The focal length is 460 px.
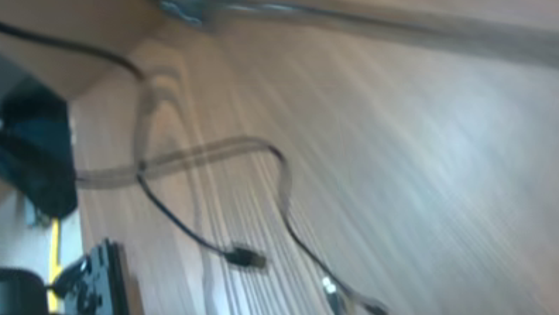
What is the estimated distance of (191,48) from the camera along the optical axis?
0.75 m

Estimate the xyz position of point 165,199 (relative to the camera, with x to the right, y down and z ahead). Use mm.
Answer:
(-141, 54, 594)

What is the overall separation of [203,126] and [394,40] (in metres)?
0.27

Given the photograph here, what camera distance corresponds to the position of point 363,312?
374 mm

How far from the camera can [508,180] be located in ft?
1.18

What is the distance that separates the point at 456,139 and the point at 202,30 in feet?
1.61

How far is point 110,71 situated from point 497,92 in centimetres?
68.5

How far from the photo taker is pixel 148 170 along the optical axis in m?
0.65

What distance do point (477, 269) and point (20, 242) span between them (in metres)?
2.46

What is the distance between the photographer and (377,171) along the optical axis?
437mm

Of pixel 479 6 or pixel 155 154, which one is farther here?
pixel 155 154

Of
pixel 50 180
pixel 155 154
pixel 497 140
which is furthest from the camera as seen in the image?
pixel 50 180

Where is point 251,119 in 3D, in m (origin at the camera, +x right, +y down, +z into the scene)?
(-0.032, -0.047, 0.582)

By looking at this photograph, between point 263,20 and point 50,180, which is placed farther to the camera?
point 50,180

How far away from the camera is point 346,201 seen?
17.33 inches

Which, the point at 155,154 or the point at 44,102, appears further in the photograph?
the point at 44,102

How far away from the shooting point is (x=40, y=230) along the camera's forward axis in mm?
2282

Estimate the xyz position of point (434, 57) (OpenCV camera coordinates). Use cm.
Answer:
(16.4, -10.6, 47.2)

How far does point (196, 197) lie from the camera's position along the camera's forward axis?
56.2cm

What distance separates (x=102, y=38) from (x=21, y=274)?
1.694ft

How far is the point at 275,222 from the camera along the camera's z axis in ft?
1.56

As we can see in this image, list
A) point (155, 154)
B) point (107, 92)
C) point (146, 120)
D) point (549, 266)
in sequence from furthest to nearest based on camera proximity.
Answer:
point (107, 92) > point (146, 120) > point (155, 154) > point (549, 266)
